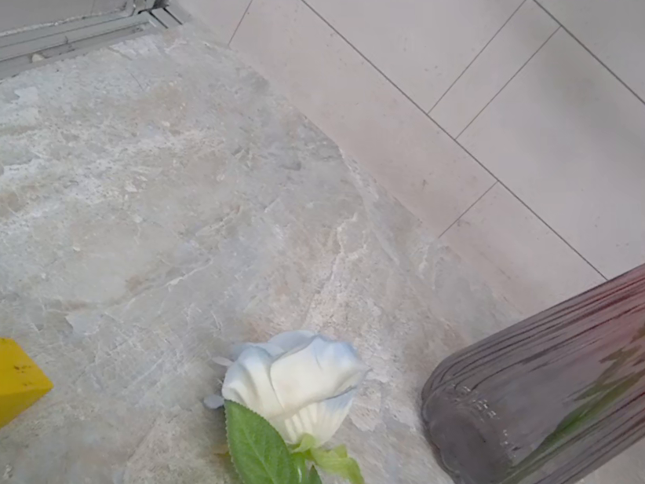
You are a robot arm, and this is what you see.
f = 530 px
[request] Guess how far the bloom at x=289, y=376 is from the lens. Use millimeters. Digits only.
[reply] 239
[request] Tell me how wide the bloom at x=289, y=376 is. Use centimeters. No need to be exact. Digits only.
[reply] 6
